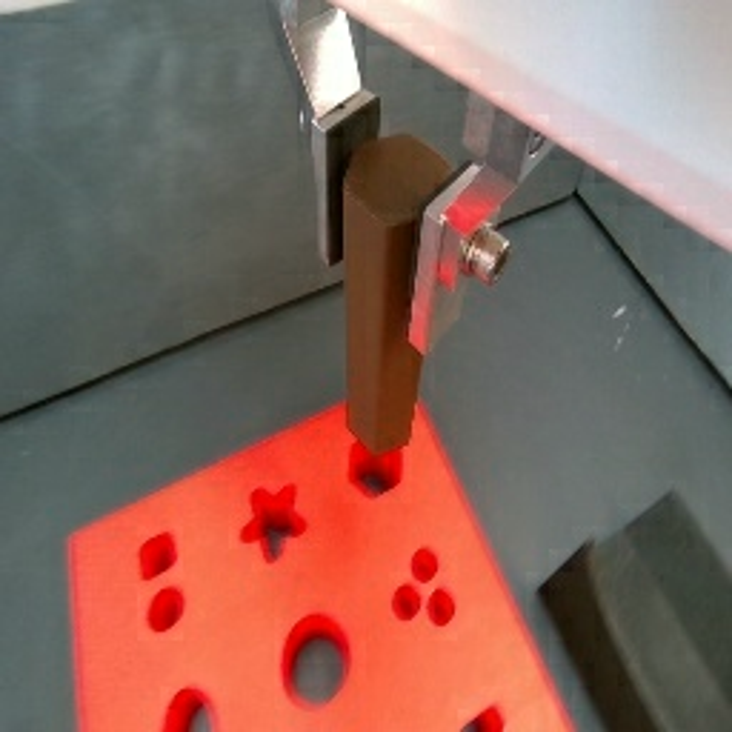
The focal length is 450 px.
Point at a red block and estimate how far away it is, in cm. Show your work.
Pixel: (181, 601)
Edge pixels: (72, 569), (496, 569)
Span in pixels = 496 - 72 = 424 px
Real span: about 24.9 cm
Distance = focal length * real span / span in pixels = 450 * 24.9 / 424 = 26.4 cm
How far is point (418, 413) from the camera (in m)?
0.311
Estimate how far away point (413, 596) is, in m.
0.264
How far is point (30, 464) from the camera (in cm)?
33.9
